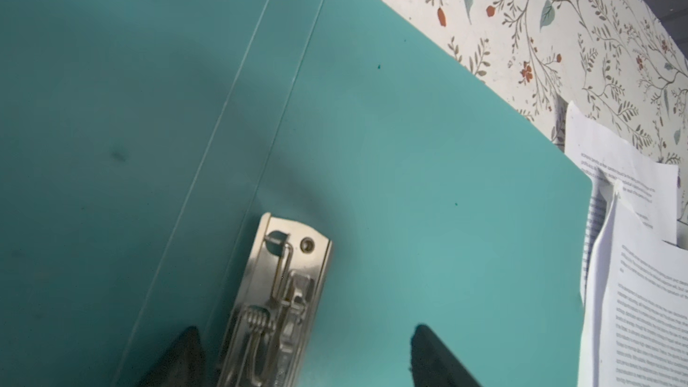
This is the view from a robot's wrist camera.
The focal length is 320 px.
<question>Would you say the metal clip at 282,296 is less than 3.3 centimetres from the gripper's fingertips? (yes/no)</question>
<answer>Yes</answer>
